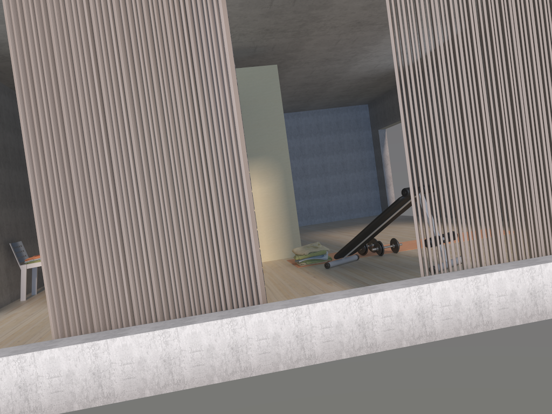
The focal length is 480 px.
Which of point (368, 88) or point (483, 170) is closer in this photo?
point (483, 170)

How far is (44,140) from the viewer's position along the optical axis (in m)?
2.44

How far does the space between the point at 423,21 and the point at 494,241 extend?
1356 mm

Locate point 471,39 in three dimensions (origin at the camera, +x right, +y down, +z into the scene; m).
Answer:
(1.16, -1.00, 2.85)

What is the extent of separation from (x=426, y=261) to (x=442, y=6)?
1484 millimetres

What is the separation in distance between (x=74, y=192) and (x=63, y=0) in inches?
39.1

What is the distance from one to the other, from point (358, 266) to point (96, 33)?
3357 millimetres

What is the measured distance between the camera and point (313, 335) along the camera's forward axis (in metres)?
2.45

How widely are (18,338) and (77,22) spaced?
2543 millimetres

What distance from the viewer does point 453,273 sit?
2.74 meters

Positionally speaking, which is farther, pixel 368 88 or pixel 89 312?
pixel 368 88

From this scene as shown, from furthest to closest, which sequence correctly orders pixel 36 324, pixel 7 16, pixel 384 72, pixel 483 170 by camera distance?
pixel 384 72 → pixel 36 324 → pixel 483 170 → pixel 7 16

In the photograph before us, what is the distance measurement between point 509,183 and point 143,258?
2.18m

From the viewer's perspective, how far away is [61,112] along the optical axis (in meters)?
2.47

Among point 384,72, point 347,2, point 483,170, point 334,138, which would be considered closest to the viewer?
point 483,170

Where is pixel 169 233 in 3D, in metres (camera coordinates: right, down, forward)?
(-0.57, 0.14, 2.54)

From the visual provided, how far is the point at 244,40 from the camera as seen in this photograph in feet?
19.2

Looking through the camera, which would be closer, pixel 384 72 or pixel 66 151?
pixel 66 151

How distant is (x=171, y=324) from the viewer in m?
2.42

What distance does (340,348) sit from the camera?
8.13 feet

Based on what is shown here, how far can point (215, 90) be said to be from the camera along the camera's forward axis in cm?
258

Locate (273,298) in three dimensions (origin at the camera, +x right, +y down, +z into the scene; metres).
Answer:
(-0.02, 0.75, 3.91)

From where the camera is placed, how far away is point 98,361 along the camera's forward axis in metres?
2.29
